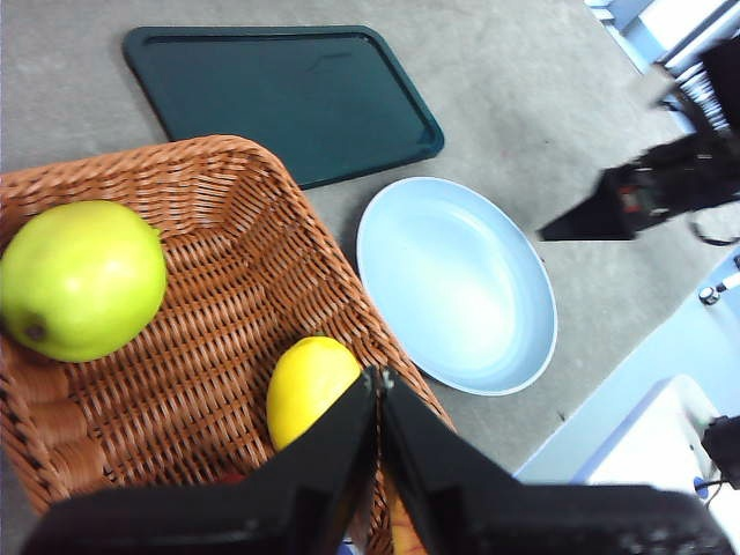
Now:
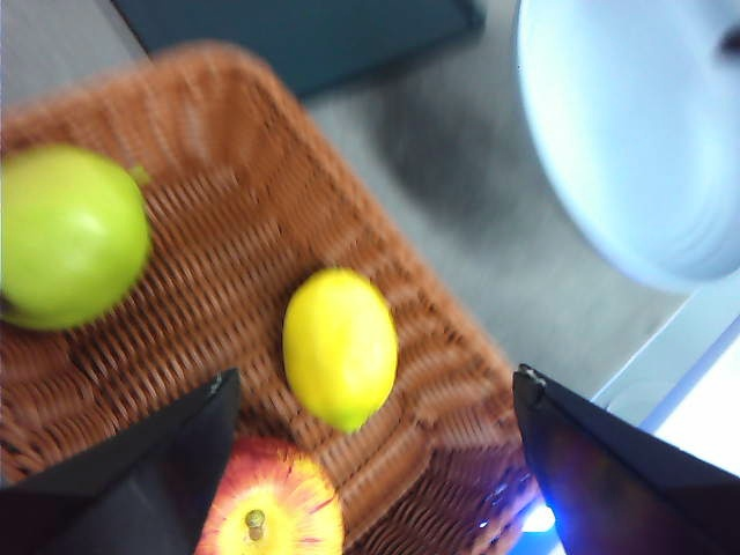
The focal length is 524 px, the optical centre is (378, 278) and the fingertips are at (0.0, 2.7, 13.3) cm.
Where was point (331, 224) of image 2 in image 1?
[317, 294]
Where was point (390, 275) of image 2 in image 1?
[365, 344]
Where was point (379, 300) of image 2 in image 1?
[356, 364]
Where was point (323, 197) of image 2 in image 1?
[314, 270]
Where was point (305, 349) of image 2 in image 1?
[293, 400]
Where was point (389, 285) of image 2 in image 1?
[364, 353]
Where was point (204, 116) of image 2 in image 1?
[214, 191]
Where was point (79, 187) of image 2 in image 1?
[116, 235]
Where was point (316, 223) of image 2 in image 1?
[303, 292]
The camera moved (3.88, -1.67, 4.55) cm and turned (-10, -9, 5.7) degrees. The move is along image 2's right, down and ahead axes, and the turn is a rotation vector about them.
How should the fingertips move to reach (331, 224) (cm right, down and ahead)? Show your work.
In image 1: (317, 294)
Lens distortion: small
With the camera's turn undone = (317, 294) rotated by (10, 9, -5.7) degrees = (397, 204)
Shift in x = 397 - 331 = 66 px
Pixels from centre = 397 - 378 = 19 px
Depth = (focal length * move right - pixels from centre * move ahead) / shift = (524 * 3.88 - 19 * 4.55) / 66 = (2033.12 - 86.45) / 66 = 1946.67 / 66 = 29.5 cm
Right of the camera = (x - centre x) * depth / focal length = (331 - 378) * 29.5 / 524 = -2.6 cm
Down from the camera = (y - centre y) * depth / focal length = (224 - 278) * 29.5 / 524 = -3.0 cm
From the fingertips = (right, down, depth) - fingertips = (-2.6, -3.0, 29.5) - (0.0, 2.7, 13.3) = (-2.6, -5.7, 16.2) cm
Would closing now pinch that exact spot? no
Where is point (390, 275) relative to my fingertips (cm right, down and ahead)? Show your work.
In image 1: (365, 344)
Lens distortion: small
With the camera's turn undone = (365, 344) rotated by (10, 9, -5.7) degrees = (450, 249)
Shift in x = 450 - 390 = 60 px
Pixels from centre = 450 - 378 = 72 px
Depth = (focal length * move right - pixels from centre * move ahead) / shift = (524 * 3.88 - 72 * 4.55) / 60 = (2033.12 - 327.6) / 60 = 1705.52 / 60 = 28.4 cm
Right of the camera = (x - centre x) * depth / focal length = (390 - 378) * 28.4 / 524 = 0.7 cm
Down from the camera = (y - centre y) * depth / focal length = (275 - 278) * 28.4 / 524 = -0.2 cm
From the fingertips = (right, down, depth) - fingertips = (0.7, -0.2, 28.4) - (0.0, 2.7, 13.3) = (0.7, -2.9, 15.1) cm
Would closing now pinch that exact spot? no
